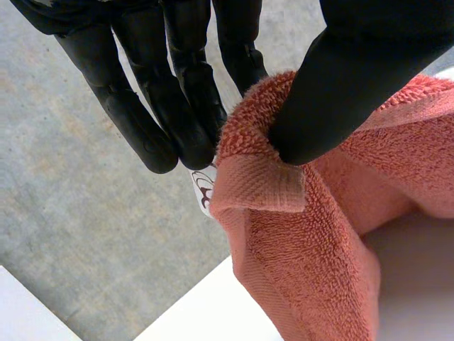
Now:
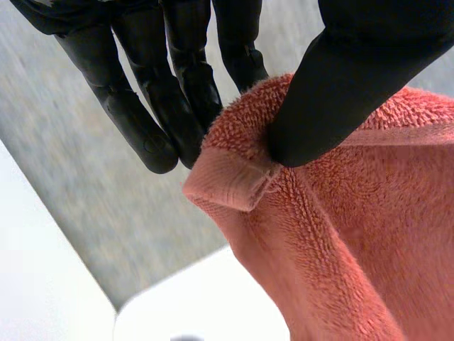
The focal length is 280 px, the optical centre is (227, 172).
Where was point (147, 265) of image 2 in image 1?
[134, 307]
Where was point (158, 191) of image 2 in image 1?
[131, 225]
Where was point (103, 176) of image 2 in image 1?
[69, 222]
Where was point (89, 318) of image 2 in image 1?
out of view
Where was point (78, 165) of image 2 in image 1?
[38, 215]
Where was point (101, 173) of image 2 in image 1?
[65, 219]
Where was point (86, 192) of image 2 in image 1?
[52, 242]
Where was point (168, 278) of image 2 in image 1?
[160, 315]
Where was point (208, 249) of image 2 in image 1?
[196, 275]
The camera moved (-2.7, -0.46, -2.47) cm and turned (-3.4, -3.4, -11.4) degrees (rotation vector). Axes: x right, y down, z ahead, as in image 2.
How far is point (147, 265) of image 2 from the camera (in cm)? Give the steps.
Same point in image 1: (134, 307)
Lens distortion: small
With the camera's turn undone = (134, 307) rotated by (3.4, 3.4, 11.4) degrees = (132, 266)
Parallax in x = 132 - 147 = -15 px
Pixels from centre = 132 - 227 = -95 px
Depth = (focal length × move right - pixels from centre × move ahead) / parallax = (280 × (-2.7) - (-95) × (-2.47)) / (-15) = (-756 - 234.65) / (-15) = -990.65 / (-15) = 66.0 cm
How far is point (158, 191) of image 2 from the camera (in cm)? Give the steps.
Same point in image 1: (131, 225)
Lens distortion: small
With the camera's turn undone = (131, 225) rotated by (3.4, 3.4, 11.4) degrees = (143, 189)
Parallax in x = 143 - 158 = -15 px
Pixels from centre = 143 - 227 = -84 px
Depth = (focal length × move right - pixels from centre × move ahead) / parallax = (280 × (-2.7) - (-84) × (-2.47)) / (-15) = (-756 - 207.48) / (-15) = -963.48 / (-15) = 64.2 cm
